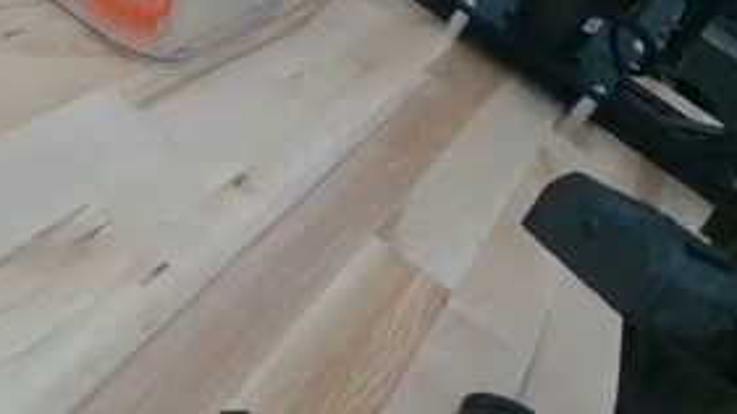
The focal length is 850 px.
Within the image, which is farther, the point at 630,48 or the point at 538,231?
the point at 630,48

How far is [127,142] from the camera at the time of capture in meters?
0.355

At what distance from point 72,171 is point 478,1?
399mm

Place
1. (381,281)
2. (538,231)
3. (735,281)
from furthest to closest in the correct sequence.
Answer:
(381,281), (735,281), (538,231)

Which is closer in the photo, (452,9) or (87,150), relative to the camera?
(87,150)

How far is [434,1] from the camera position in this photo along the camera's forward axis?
0.658 meters

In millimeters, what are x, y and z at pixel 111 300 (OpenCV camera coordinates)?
(-88, 32, 284)

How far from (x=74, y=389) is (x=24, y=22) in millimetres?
208

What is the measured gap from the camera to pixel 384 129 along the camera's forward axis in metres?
0.480

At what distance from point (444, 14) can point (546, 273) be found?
0.277m

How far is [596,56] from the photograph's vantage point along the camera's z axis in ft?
2.135

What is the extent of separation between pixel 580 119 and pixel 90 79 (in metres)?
0.371

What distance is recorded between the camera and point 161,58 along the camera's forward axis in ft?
1.380

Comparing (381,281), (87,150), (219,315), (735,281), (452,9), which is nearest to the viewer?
(735,281)

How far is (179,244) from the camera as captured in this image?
323mm

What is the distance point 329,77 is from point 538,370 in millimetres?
211

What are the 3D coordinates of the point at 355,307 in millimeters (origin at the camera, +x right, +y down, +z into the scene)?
(-6, 42, 346)

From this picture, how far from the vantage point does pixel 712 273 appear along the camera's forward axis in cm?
24.6

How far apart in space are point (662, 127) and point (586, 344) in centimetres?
27.7

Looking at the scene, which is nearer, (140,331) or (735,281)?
(735,281)

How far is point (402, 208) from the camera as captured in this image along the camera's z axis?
0.425 m

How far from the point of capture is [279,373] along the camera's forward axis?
0.297m

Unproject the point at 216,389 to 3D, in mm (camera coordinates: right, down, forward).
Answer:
(-51, 61, 277)
